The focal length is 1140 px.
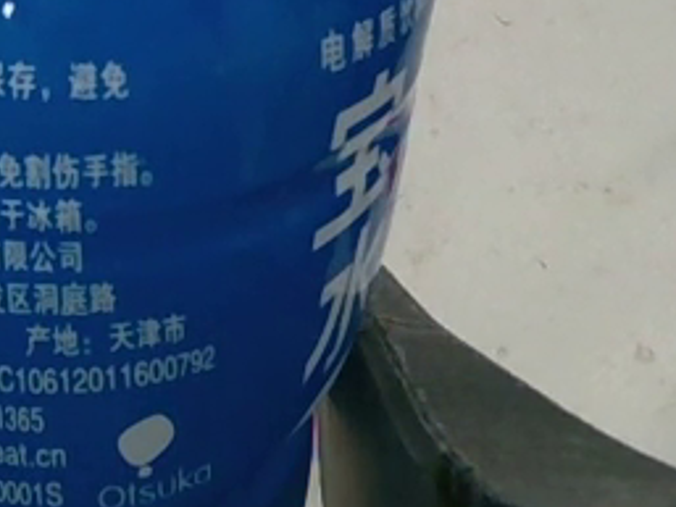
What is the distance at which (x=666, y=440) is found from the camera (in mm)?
388

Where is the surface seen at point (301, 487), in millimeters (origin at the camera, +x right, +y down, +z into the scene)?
(-4, 22, 111)

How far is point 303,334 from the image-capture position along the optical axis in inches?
3.67

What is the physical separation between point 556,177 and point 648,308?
0.198ft

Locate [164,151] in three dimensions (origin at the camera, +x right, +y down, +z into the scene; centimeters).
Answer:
(-1.2, -0.7, 7.4)

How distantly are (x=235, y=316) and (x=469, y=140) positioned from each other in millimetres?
371

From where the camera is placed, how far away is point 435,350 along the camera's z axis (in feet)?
0.341

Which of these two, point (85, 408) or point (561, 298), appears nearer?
point (85, 408)

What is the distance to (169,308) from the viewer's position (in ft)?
0.270

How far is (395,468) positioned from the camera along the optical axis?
0.290 feet

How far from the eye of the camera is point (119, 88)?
0.234 ft

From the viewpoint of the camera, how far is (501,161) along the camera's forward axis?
1.458 ft

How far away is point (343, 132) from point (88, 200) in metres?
0.019

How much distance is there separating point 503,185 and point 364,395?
344 millimetres

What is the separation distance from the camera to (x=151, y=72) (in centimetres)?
7.2

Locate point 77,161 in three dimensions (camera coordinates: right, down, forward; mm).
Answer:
(-17, -6, 73)

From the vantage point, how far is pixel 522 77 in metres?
0.466
